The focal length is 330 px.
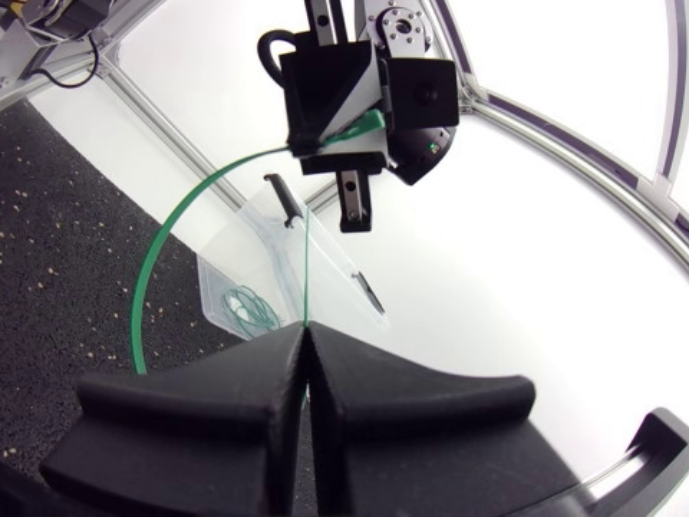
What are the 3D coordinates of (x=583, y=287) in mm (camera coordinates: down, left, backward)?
(62, -464, -505)

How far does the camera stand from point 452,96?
17.5cm

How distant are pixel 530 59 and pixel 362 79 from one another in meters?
0.737

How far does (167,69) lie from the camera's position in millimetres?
568

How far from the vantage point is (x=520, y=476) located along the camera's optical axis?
0.028 meters

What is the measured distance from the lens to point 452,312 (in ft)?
2.043

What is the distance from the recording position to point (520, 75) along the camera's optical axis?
644 millimetres

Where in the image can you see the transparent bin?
[280, 273]

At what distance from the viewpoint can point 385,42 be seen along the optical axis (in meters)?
0.216

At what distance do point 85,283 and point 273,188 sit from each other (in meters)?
0.273

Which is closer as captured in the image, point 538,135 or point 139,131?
point 139,131

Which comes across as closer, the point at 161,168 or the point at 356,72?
the point at 356,72

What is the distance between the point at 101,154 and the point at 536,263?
79.6cm

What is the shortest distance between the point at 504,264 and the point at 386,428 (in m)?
0.667

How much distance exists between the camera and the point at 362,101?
0.127 metres

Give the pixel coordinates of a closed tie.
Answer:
(246, 305)

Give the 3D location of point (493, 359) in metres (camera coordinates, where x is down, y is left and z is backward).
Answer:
(0.185, -0.274, -0.533)

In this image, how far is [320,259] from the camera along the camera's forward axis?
36.2 centimetres

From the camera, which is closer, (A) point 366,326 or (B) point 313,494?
(B) point 313,494
